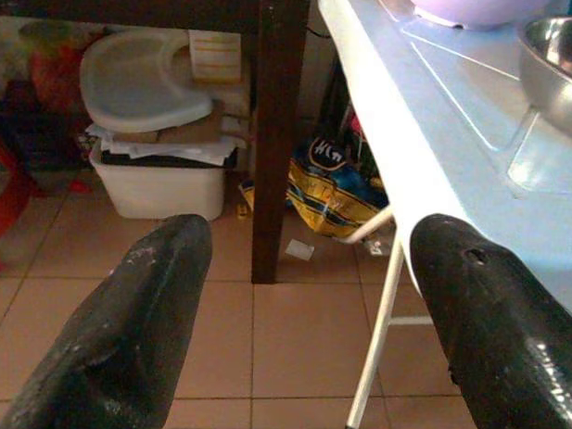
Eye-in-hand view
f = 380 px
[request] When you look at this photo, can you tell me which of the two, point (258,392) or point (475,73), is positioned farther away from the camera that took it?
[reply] point (258,392)
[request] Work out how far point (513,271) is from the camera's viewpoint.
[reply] roughly 0.070 m
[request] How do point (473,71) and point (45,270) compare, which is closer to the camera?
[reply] point (473,71)
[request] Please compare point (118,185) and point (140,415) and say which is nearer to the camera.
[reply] point (140,415)
